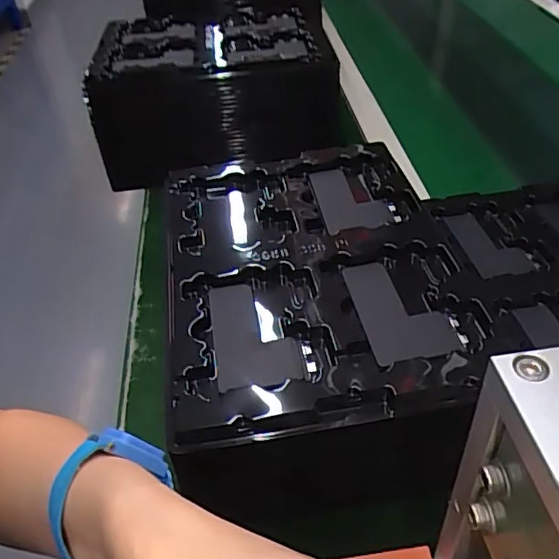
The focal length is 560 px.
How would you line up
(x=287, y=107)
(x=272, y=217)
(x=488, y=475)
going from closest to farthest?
(x=488, y=475), (x=272, y=217), (x=287, y=107)

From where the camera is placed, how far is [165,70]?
0.643 m

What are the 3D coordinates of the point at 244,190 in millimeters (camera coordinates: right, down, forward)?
(-33, -84, 527)

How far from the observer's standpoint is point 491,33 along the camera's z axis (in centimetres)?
112.9

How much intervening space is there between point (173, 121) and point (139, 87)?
0.068m

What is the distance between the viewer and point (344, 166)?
0.520 meters

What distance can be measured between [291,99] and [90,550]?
0.569 meters

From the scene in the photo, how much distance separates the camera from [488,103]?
150.1cm

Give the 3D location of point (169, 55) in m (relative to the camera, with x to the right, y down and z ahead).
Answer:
(-0.128, -0.262, 0.652)

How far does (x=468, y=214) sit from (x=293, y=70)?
25.8 centimetres

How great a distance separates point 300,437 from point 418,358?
0.087 metres

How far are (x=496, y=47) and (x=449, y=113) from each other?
15.78 inches

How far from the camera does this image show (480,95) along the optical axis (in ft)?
4.865

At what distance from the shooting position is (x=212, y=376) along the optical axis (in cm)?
34.5

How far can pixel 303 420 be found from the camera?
1.046 feet

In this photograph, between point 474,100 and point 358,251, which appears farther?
point 474,100

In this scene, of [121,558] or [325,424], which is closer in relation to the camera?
[121,558]

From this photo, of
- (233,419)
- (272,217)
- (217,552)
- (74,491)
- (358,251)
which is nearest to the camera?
(217,552)

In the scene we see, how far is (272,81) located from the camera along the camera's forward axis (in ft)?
2.178

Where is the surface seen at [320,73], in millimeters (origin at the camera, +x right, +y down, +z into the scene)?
(47, -240, 651)

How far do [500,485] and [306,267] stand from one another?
0.837 ft

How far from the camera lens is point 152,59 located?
0.648 metres

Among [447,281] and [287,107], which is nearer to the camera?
[447,281]
